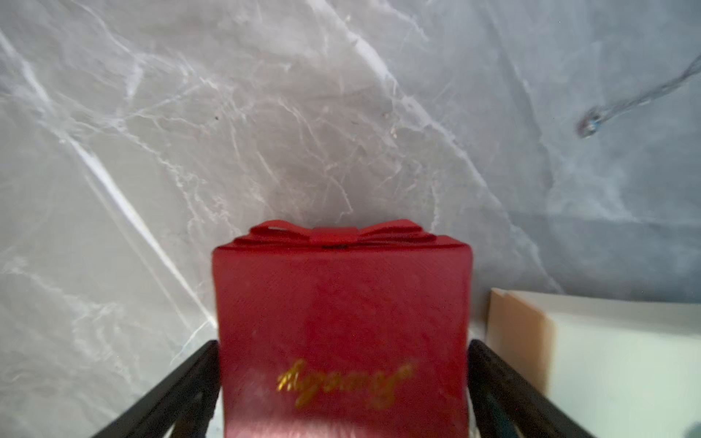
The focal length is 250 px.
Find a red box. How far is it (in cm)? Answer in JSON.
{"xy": [341, 306], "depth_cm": 7.8}
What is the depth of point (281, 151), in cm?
11.1
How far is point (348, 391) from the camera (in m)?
0.079
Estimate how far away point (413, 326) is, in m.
0.078
